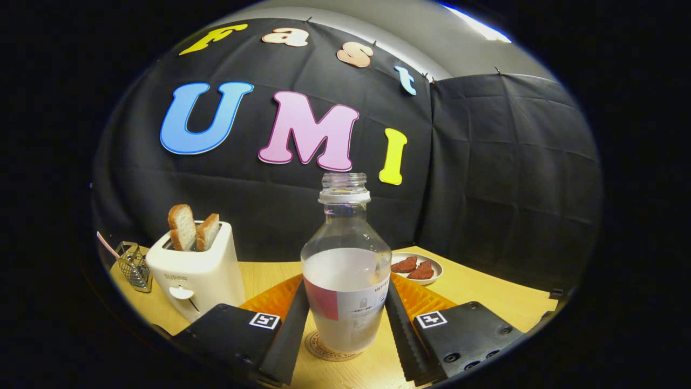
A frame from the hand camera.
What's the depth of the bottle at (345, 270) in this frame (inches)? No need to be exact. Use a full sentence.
In camera coordinates, the bottle at (345, 270) has a depth of 4 in.
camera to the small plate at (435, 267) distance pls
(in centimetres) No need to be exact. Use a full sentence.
The estimated depth of the small plate at (435, 267) from the camera is 49 cm.
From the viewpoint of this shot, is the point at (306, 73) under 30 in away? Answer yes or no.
Yes
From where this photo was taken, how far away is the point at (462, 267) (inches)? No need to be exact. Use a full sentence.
The point at (462, 267) sits 21 in from the camera.
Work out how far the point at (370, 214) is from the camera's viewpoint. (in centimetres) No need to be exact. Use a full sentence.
Seen from the camera, the point at (370, 214) lies at a depth of 77 cm.
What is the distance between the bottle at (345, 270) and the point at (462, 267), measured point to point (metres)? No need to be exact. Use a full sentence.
Measured in 3D, the distance from the bottle at (345, 270) to the point at (462, 267) is 0.65 m.
